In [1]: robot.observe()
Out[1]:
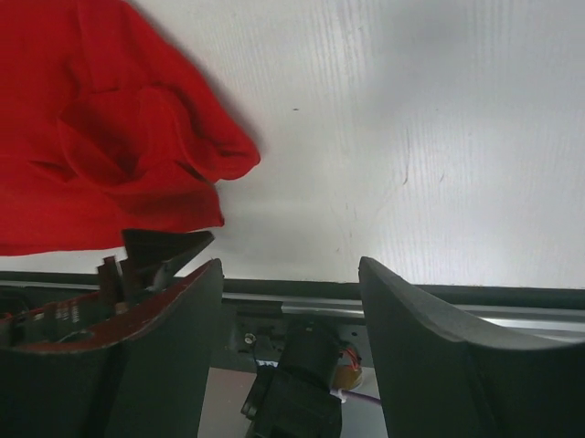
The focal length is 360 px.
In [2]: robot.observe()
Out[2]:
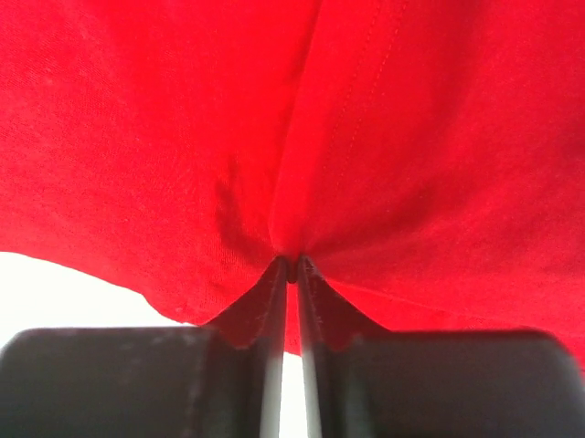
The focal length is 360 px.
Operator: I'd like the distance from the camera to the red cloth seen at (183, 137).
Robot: Approximately 12.6 cm.
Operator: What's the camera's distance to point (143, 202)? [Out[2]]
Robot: Approximately 14.1 cm.
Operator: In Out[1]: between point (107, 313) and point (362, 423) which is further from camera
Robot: Point (362, 423).
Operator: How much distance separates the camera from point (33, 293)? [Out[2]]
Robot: Approximately 17.3 cm.
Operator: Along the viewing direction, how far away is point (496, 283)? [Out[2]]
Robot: Approximately 14.8 cm.
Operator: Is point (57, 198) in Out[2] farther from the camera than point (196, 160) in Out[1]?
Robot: No.
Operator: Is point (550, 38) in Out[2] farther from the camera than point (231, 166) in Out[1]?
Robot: No.
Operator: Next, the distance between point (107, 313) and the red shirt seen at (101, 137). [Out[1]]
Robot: Approximately 17.9 cm.
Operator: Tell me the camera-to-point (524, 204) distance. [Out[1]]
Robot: Approximately 27.5 cm.
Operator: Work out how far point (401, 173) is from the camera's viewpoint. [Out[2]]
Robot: Approximately 12.8 cm.
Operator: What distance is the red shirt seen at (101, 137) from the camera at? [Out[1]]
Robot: Approximately 34.1 cm.
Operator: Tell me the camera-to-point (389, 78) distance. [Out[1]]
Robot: Approximately 25.7 cm.
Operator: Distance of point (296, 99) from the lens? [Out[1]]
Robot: Approximately 28.6 cm.
